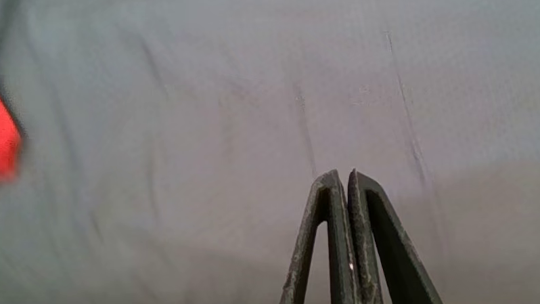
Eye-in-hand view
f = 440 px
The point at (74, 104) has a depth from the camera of 13in.
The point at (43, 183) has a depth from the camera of 13in.
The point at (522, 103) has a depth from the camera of 11in.
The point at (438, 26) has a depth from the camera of 13in.
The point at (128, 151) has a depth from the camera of 13in.
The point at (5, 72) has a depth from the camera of 15in.
